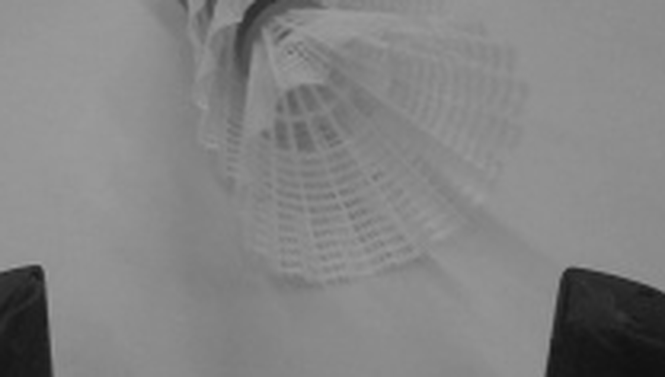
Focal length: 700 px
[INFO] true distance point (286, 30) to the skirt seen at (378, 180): 0.04 m
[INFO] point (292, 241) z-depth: 0.17 m
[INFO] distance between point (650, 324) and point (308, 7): 0.11 m
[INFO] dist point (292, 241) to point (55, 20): 0.12 m
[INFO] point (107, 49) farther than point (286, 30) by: 0.05 m
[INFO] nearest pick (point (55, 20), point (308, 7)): Point (308, 7)
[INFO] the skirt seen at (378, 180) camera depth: 0.18 m
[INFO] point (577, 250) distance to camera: 0.19 m
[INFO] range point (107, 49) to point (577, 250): 0.15 m
